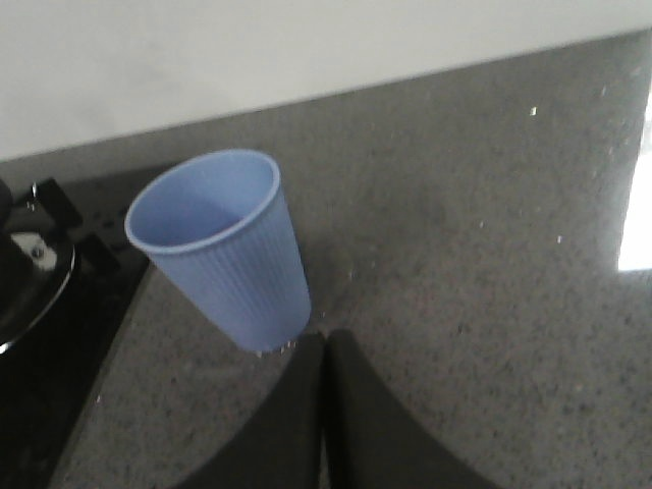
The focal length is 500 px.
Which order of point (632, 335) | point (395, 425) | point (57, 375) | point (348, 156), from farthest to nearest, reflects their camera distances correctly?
1. point (348, 156)
2. point (57, 375)
3. point (632, 335)
4. point (395, 425)

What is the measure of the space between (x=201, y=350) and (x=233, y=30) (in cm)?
33.5

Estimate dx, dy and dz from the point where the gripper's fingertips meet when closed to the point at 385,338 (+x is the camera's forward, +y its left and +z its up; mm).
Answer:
(171, -31, -29)

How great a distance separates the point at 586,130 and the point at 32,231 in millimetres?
458

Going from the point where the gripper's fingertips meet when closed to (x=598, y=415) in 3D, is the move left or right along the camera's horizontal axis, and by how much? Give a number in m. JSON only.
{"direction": "right", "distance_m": 0.122}

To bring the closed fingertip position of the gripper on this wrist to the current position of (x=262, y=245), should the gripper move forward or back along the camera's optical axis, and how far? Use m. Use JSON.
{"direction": "forward", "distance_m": 0.126}

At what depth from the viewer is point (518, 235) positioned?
321 mm

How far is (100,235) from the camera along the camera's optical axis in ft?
1.421

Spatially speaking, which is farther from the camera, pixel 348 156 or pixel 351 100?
pixel 351 100

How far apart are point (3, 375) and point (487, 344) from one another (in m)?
0.313

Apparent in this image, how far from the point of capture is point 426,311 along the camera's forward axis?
0.295m

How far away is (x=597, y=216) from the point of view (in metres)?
0.317

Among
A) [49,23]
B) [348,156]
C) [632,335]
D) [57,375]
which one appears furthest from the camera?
[49,23]

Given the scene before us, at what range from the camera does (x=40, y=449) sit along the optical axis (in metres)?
0.287

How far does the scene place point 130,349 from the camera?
33.1 centimetres

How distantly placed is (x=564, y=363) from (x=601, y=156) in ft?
0.581

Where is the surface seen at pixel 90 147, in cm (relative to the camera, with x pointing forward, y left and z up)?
(58.6, 28.0, 10.1)

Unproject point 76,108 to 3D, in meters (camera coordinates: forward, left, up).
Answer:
(0.571, 0.287, 0.142)

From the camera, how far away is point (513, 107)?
43.3 cm

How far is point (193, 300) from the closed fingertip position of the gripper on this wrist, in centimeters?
16.8

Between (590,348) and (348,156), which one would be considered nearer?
(590,348)

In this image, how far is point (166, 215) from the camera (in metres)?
0.280

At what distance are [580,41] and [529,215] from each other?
0.261 m

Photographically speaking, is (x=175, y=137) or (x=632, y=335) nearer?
(x=632, y=335)

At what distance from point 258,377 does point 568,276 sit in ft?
0.618

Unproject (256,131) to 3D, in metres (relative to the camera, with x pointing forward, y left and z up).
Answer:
(0.515, 0.076, 0.105)

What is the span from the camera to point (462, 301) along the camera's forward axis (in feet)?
0.966
